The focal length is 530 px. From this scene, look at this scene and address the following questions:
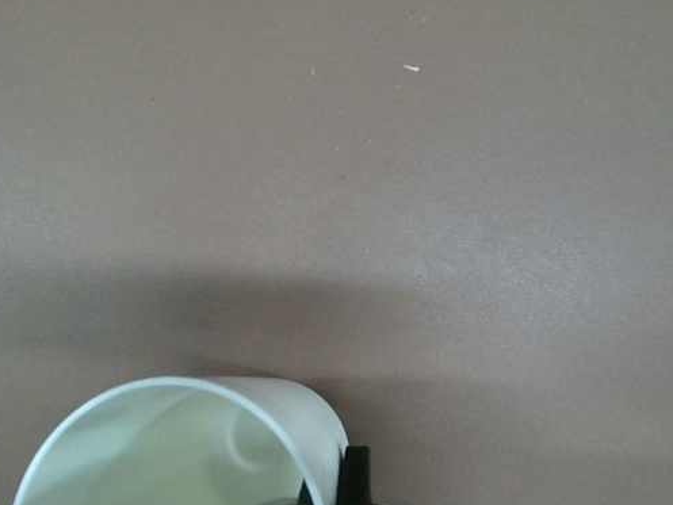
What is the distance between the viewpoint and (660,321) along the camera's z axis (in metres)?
0.20

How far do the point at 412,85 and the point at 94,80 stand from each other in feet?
0.42

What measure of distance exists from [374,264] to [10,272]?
0.14 metres

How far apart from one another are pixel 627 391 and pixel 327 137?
0.15 m

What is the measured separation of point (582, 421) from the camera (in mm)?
195

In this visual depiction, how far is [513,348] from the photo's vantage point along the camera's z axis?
0.652 feet

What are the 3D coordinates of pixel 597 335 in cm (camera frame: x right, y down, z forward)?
(10.3, 3.2, 19.7)

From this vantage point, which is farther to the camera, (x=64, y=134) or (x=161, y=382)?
(x=64, y=134)

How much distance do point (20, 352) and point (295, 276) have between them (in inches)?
4.43

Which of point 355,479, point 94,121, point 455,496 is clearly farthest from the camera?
point 94,121

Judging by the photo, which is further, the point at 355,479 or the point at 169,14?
the point at 169,14

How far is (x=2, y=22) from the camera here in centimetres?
22.4

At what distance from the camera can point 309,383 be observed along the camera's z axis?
0.667 feet

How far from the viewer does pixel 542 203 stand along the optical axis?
0.666 feet

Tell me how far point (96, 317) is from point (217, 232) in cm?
5.8

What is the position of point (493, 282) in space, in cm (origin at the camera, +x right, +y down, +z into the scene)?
(6.2, 1.2, 20.2)

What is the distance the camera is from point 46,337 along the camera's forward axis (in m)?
0.21

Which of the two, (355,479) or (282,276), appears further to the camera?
(282,276)

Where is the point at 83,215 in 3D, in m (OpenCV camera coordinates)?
(-0.100, -0.014, 0.215)

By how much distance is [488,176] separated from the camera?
0.674 feet

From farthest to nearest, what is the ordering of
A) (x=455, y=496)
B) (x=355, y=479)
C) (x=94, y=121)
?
1. (x=94, y=121)
2. (x=455, y=496)
3. (x=355, y=479)

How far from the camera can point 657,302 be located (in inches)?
7.74

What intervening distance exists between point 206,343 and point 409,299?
0.08 meters
